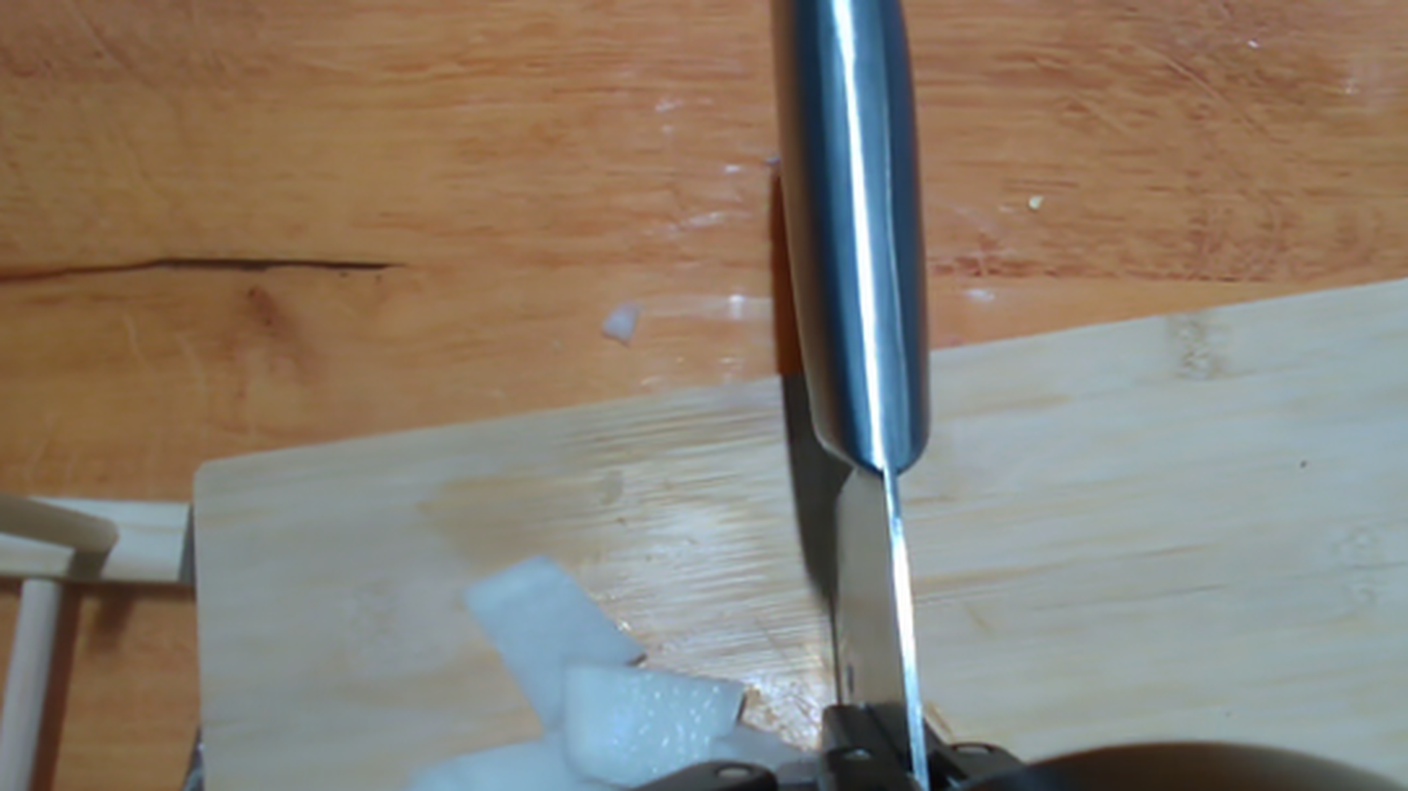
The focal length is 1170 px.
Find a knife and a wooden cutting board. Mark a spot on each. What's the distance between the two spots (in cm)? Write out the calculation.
Knife: at (844, 45), depth ≈ 17.7 cm
Wooden cutting board: at (1201, 473), depth ≈ 26.3 cm
Offset in the image plane ≈ 11.3 cm
Depth offset = 26.3 − 17.7 = 8.6 cm
Total distance = √(offset in the image plane² + depth offset²) = √(11.3² + 8.6²) = 14.2 cm
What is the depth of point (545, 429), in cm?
27.9
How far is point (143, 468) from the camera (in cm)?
30.6
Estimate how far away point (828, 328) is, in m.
0.18
